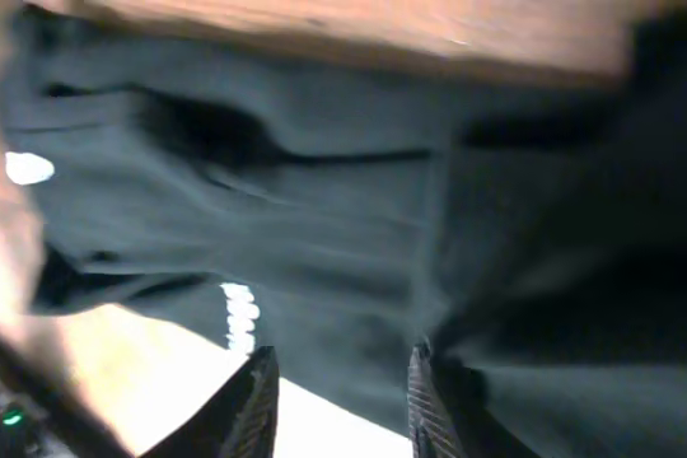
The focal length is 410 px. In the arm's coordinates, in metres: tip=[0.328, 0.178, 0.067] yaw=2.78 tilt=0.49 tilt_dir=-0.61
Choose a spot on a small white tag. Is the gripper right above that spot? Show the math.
Small white tag: pixel (31, 171)
Going straight down, the gripper lands at: (422, 283)
Gap right in the picture ≈ -0.206 m
Gap up in the picture ≈ 0.025 m
Picture right, in the arm's axes = (cos(yaw), sin(yaw)) = (cos(2.78), sin(2.78)) = (-0.935, 0.354)
Picture up, in the arm's axes = (-sin(yaw), cos(yaw)) = (-0.354, -0.935)
Move = gap right × picture right + gap up × picture up = -0.206 × (-0.935, 0.354) + 0.025 × (-0.354, -0.935) = (0.184, -0.096) m
New position = tip + move = (0.328, 0.178) + (0.184, -0.096) = (0.512, 0.082) m
Distance to move = √(0.184² + (-0.096)²) = 0.208 m
Lined up (within 0.02 m)? 0.208 ≥ 0.02, so no
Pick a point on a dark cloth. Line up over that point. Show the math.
Dark cloth: pixel (510, 222)
Going straight down, the gripper lands at: (422, 283)
Gap right in the picture ≈ 0.026 m
Gap up in the picture ≈ 0.026 m
Picture right, in the arm's axes = (cos(yaw), sin(yaw)) = (cos(2.78), sin(2.78)) = (-0.935, 0.354)
Picture up, in the arm's axes = (-sin(yaw), cos(yaw)) = (-0.354, -0.935)
Move = gap right × picture right + gap up × picture up = 0.026 × (-0.935, 0.354) + 0.026 × (-0.354, -0.935) = (-0.034, -0.015) m
New position = tip + move = (0.328, 0.178) + (-0.034, -0.015) = (0.294, 0.163) m
Distance to move = √((-0.034)² + (-0.015)²) = 0.037 m
Already lined up (within 0.02 m)? 0.037 ≥ 0.02, so no
